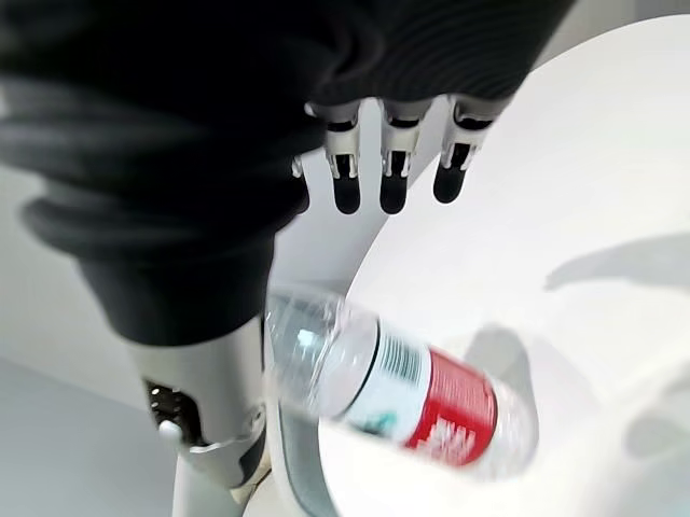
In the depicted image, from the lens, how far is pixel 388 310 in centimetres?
52.6

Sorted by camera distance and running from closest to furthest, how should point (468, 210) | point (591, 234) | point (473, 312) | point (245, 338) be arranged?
point (245, 338)
point (591, 234)
point (473, 312)
point (468, 210)

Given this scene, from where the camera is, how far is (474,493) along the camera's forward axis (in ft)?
0.840

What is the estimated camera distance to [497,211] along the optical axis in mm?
411

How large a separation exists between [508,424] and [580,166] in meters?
0.272

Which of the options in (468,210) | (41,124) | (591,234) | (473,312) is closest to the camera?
(41,124)

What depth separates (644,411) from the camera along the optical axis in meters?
0.201

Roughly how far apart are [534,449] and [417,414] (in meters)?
0.131

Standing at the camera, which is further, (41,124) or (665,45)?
(665,45)

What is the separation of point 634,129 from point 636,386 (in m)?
0.230

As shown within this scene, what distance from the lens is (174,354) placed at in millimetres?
63

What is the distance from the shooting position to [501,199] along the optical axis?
41.5 cm

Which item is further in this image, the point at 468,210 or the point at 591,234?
the point at 468,210

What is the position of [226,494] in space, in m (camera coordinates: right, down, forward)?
(-0.315, 0.680, 1.053)

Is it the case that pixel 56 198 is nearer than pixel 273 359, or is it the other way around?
pixel 56 198

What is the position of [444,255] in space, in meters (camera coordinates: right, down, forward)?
(0.156, -0.025, 0.461)

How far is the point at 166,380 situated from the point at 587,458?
0.858 feet

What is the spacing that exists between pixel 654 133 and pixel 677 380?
209 millimetres

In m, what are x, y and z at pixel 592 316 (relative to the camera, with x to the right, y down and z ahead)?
(0.196, 0.031, 0.255)

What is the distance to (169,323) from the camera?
6.1 centimetres

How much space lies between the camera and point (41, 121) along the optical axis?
5.1 centimetres

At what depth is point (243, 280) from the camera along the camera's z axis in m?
0.068

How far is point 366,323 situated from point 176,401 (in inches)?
4.38
